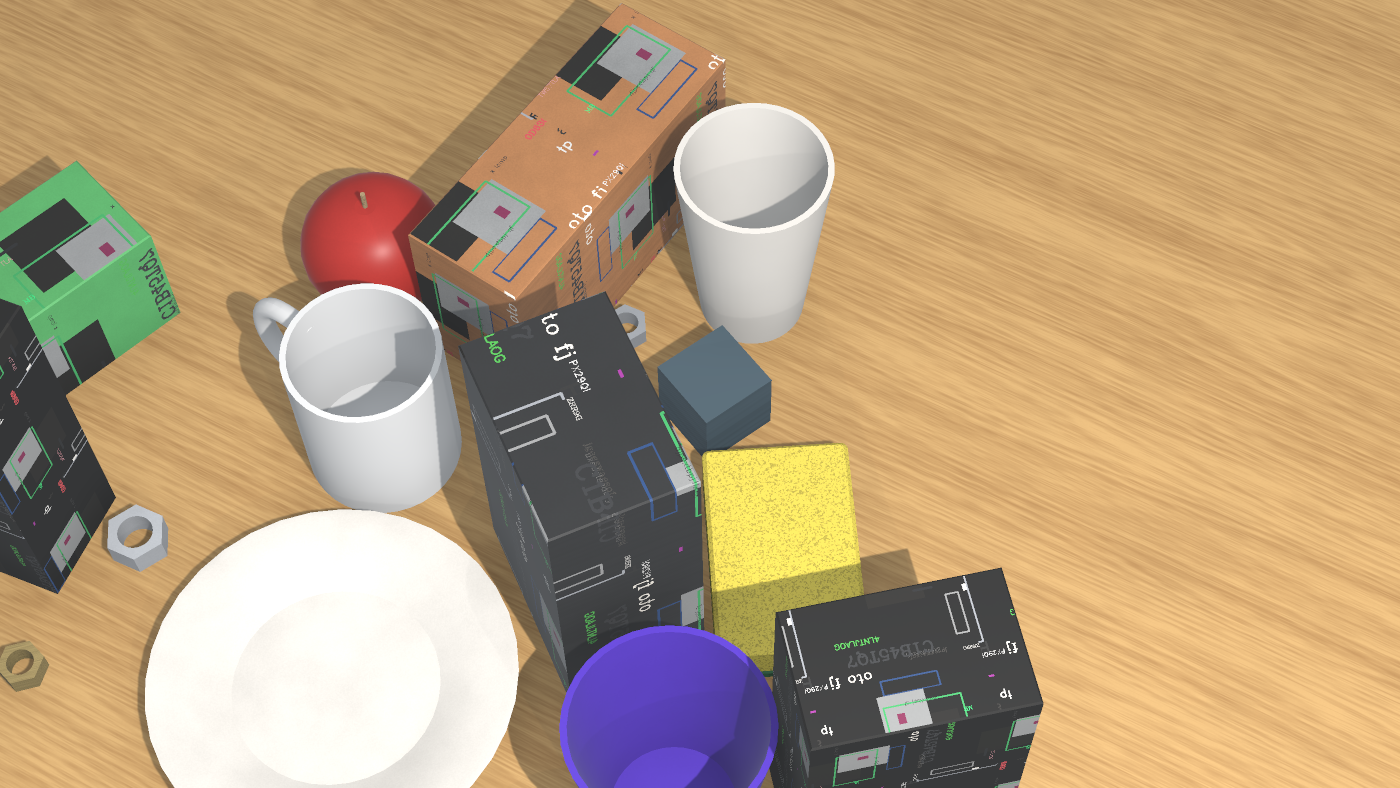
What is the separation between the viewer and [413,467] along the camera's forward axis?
1086 mm

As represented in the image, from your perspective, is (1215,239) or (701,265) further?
(1215,239)

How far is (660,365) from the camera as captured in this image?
110.9 centimetres

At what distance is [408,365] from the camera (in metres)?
1.130

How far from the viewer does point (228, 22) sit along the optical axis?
126.9cm

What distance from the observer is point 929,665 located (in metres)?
0.888

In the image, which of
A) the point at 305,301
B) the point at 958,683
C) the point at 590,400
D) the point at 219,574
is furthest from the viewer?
the point at 305,301

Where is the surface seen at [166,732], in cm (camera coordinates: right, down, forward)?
(-24.2, 15.3, 104.2)

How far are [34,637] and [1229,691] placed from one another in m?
0.559

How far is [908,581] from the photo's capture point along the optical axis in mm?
1093

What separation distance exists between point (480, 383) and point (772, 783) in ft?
0.777

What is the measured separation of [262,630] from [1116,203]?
1.601ft

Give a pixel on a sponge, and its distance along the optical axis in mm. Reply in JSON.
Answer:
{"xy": [777, 538], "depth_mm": 1073}

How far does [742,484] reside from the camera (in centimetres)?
108.8

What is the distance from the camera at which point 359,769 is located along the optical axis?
1.044 m

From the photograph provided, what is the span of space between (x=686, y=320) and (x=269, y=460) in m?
0.220

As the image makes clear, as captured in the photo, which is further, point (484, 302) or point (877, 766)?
point (484, 302)

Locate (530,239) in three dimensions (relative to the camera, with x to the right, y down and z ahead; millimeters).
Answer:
(-79, -72, 1076)
